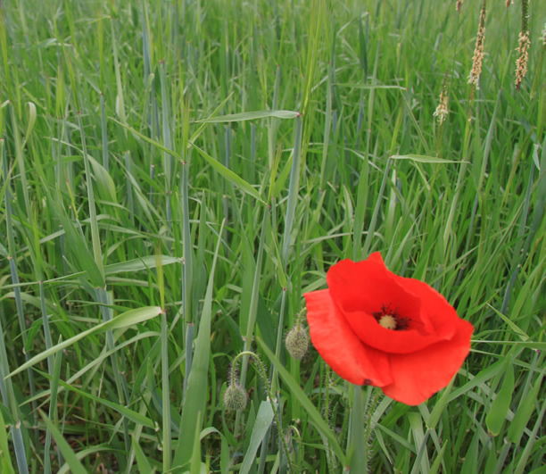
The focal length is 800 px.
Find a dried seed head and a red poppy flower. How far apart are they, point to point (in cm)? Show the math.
Dried seed head: at (522, 58), depth ~ 55.5 cm
Red poppy flower: at (386, 331), depth ~ 33.3 cm
Gap across the image ~ 20.5 cm
Depth gap = 55.5 - 33.3 = 22.2 cm
Straight-line distance = sqrt(gap across the image**2 + depth gap**2) = sqrt(20.5**2 + 22.2**2) = 30.2 cm
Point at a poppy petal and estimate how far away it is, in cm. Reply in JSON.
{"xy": [343, 344], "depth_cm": 33.8}
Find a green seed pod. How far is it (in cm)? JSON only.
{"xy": [297, 343], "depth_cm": 43.0}
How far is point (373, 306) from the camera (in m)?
0.38
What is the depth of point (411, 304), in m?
0.37
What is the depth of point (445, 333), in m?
0.34
